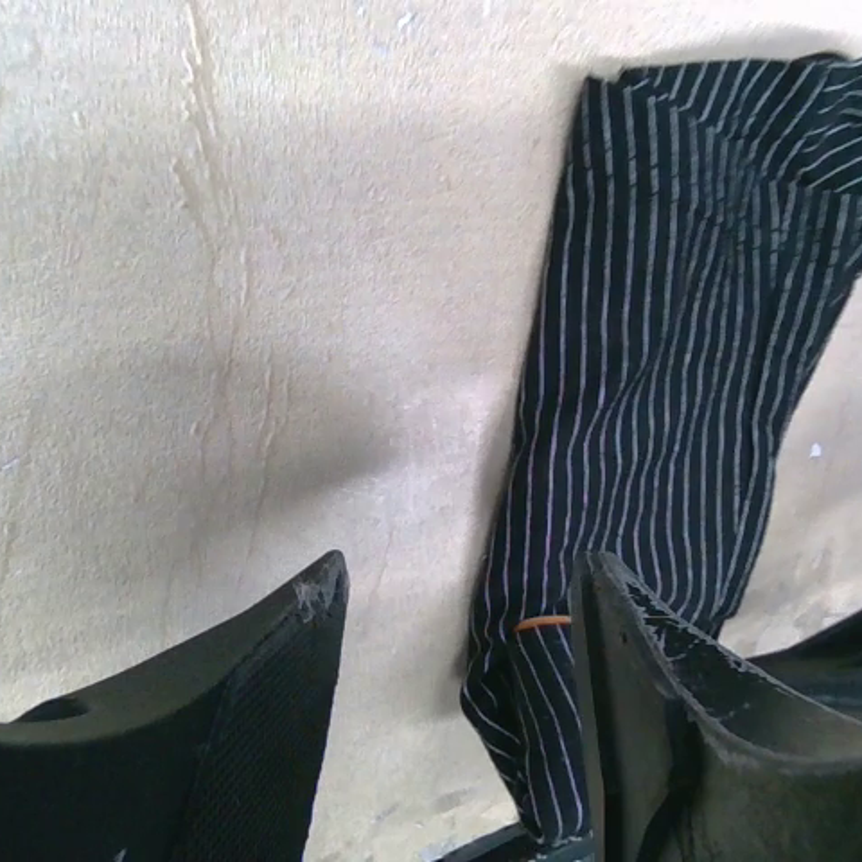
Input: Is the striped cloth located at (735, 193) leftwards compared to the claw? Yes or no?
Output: no
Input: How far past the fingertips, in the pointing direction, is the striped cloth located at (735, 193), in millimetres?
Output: 108 millimeters
